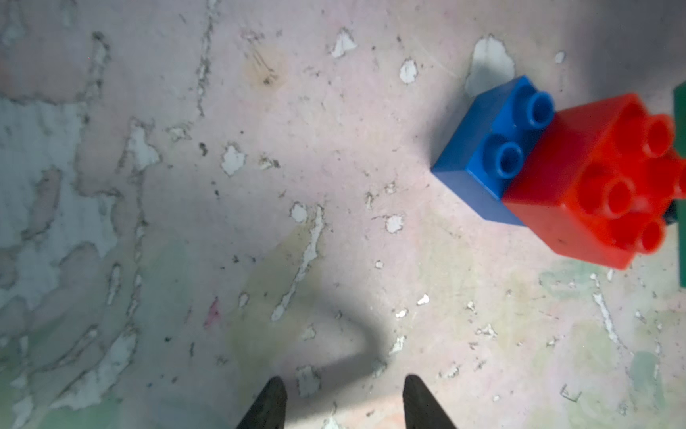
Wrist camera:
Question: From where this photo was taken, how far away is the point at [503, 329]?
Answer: 11.2 cm

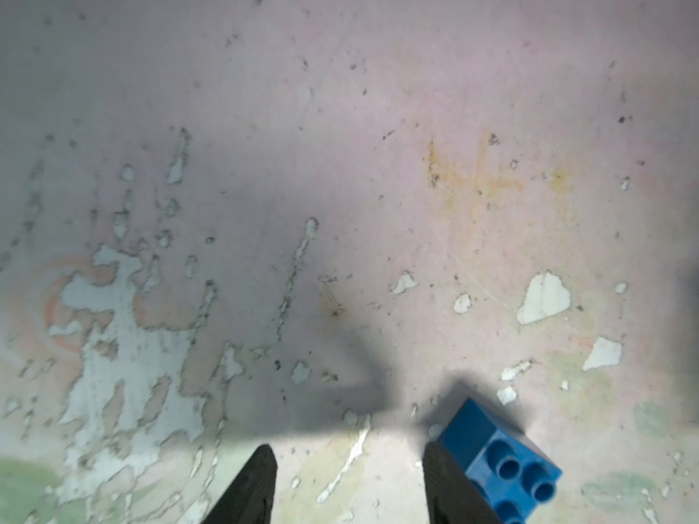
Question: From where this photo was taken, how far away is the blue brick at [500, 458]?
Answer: 9.1 cm

